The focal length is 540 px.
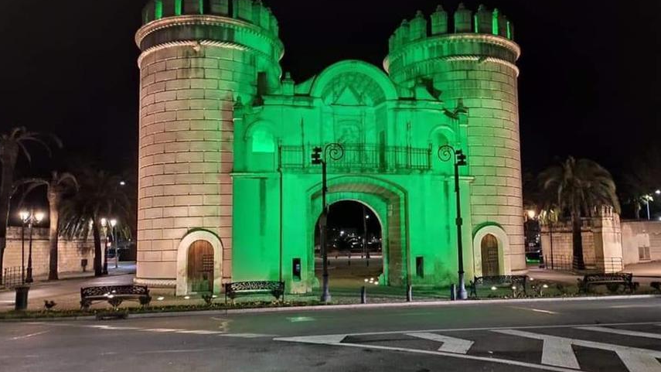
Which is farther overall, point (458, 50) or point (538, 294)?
point (458, 50)

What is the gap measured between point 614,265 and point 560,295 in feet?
60.5

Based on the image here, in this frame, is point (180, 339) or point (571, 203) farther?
point (571, 203)

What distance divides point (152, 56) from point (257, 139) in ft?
22.7

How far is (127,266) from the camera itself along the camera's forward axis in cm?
6306

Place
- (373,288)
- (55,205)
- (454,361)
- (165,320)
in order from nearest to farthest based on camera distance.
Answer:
(454,361) < (165,320) < (373,288) < (55,205)

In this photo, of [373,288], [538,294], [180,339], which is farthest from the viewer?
[373,288]

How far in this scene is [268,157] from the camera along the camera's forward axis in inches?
1039

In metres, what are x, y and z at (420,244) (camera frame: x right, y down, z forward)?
(4.54, 2.91, 27.02)

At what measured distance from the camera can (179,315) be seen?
18.2 meters

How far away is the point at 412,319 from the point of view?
1593 cm

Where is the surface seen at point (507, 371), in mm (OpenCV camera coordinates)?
(3025, 3170, 9188)

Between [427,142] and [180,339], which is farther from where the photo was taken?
[427,142]

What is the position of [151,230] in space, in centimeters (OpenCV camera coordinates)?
(-881, 220, 2650)

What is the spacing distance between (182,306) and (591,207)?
3084 cm

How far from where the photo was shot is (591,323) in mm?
14558

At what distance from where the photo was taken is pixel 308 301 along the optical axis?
2172 centimetres

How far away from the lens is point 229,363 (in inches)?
393

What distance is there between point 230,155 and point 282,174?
116 inches

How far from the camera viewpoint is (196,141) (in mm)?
26330

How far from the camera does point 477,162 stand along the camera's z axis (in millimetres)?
29538

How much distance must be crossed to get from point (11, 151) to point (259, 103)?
15914 millimetres

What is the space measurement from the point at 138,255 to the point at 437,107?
56.5 feet
